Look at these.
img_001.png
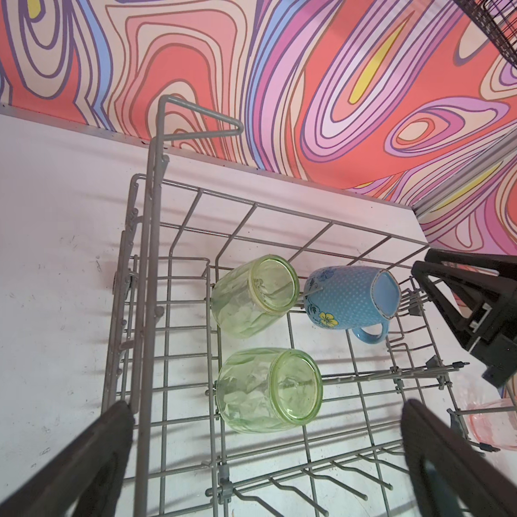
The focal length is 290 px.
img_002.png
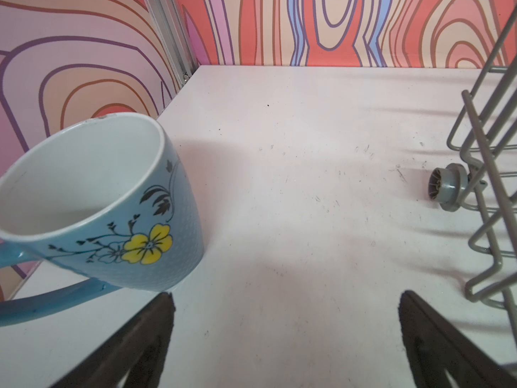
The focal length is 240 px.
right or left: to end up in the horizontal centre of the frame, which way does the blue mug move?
right

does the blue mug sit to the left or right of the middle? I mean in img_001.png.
right

